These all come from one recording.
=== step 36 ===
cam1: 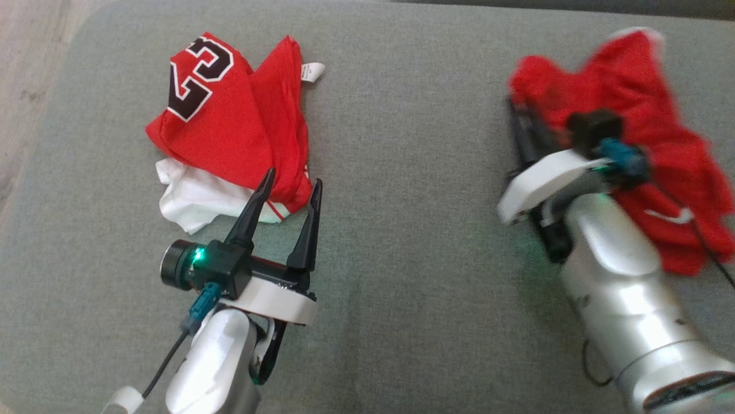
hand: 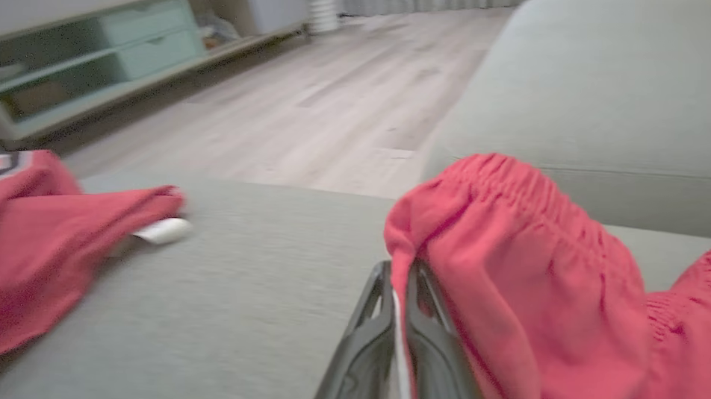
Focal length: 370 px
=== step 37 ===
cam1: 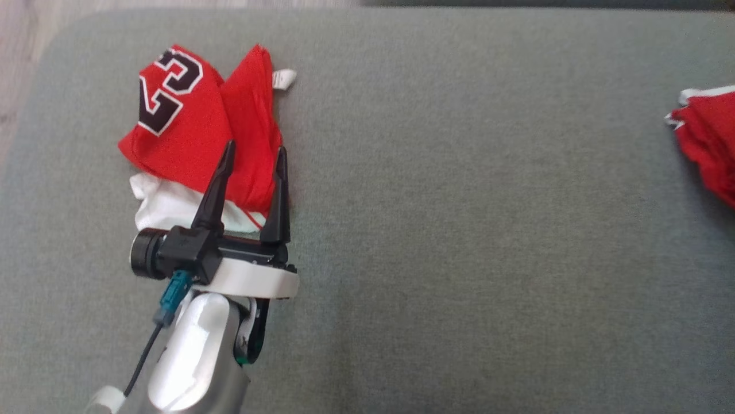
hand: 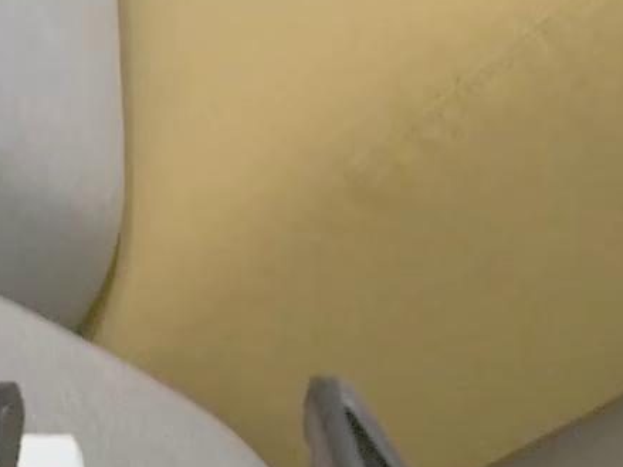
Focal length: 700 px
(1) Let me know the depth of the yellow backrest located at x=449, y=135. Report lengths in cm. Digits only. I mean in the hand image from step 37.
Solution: 40
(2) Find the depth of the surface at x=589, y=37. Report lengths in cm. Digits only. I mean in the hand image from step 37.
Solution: 39
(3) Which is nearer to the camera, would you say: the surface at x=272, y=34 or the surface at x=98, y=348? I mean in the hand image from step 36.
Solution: surface at x=98, y=348
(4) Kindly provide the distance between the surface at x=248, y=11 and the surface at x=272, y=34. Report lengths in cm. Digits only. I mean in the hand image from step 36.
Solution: 19
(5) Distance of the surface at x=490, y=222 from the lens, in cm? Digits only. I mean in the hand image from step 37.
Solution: 42
